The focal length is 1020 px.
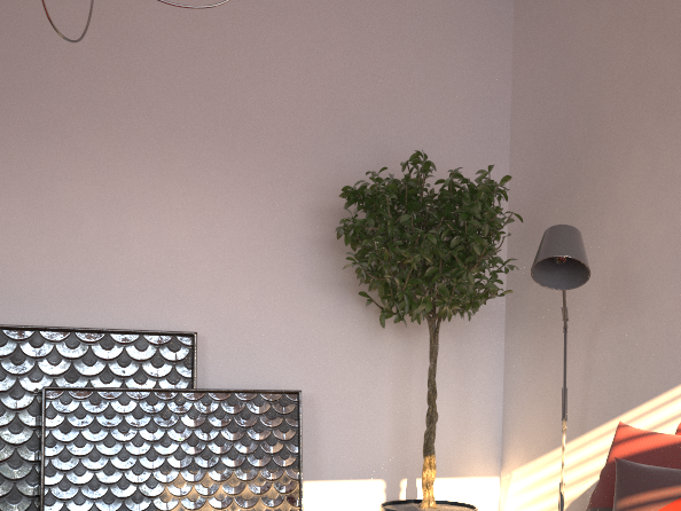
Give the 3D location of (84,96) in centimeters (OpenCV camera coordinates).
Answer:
(-101, -62, 415)

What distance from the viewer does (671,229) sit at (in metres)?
3.72

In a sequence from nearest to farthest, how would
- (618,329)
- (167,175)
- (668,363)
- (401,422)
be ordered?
(668,363) < (618,329) < (167,175) < (401,422)

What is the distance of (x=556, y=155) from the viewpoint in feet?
14.7

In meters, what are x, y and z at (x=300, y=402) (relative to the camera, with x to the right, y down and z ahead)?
(-0.16, 0.61, 4.18)

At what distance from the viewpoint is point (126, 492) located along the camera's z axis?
3.85m

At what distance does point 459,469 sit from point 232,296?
1.33m

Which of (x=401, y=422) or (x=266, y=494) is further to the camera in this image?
(x=401, y=422)

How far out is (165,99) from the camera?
427cm

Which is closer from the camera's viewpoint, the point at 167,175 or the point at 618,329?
the point at 618,329

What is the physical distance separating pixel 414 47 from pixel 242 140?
3.09 feet

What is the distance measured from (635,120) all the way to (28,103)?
236 centimetres

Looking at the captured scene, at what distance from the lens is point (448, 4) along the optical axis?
15.7ft

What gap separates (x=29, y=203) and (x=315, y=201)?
1.18m

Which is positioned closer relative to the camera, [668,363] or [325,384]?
[668,363]

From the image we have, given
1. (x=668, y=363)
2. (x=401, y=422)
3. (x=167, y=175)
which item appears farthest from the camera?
(x=401, y=422)

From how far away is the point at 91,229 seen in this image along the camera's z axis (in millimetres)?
4109

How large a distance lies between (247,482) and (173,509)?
0.31 meters

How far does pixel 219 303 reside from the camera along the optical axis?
14.0 feet

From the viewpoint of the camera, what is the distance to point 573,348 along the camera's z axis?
423 cm

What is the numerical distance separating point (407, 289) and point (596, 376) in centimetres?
85

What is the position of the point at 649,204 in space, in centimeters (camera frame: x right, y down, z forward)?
(117, -19, 385)

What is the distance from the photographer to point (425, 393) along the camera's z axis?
4.59m
